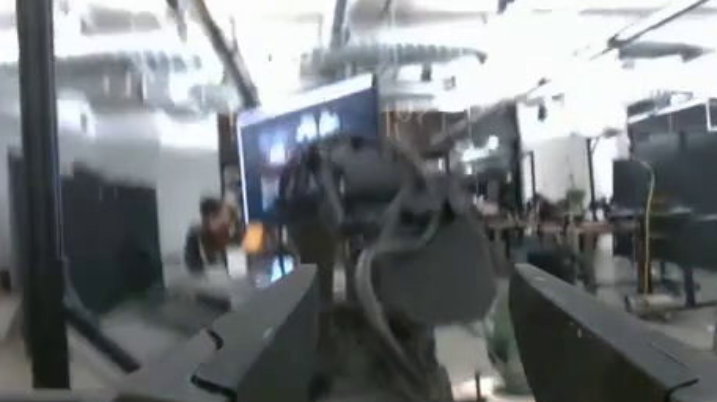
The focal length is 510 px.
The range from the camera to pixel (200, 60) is 421 centimetres.
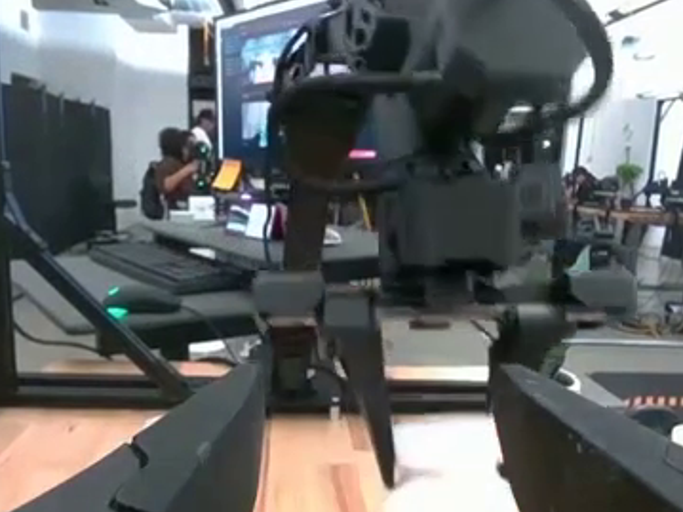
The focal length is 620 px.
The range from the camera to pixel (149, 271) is 114 centimetres.
